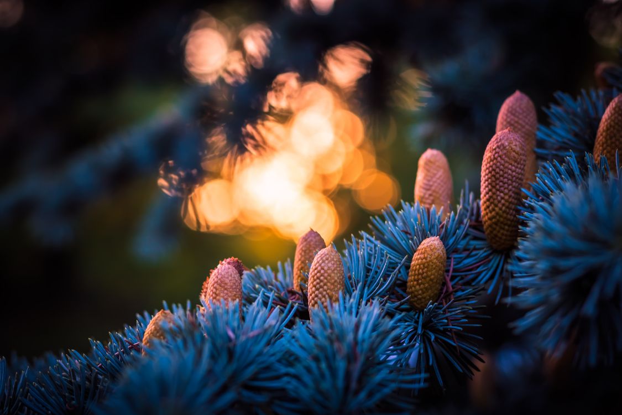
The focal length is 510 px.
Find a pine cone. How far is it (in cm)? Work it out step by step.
Pixel: (502, 188)
Opposite edges: (497, 249), (506, 129)
Span in the image = sqrt((506 - 497)^2 + (249 - 129)^2) = 120 px
Physical span ≈ 5.3 cm
Depth = focal length * physical span / span in the image = 510 * 5.3 / 120 = 22.5 cm
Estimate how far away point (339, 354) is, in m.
0.178
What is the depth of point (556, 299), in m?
0.169
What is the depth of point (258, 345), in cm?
18.5
